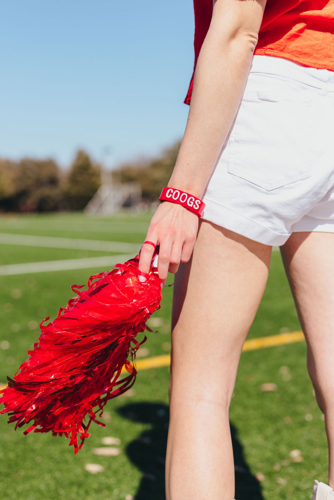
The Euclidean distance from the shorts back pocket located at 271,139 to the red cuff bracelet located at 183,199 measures 0.149 m.
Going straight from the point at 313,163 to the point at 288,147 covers 0.043 m.
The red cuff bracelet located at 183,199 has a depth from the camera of 1.041 m.
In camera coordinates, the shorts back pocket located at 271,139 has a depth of 1.025 m.
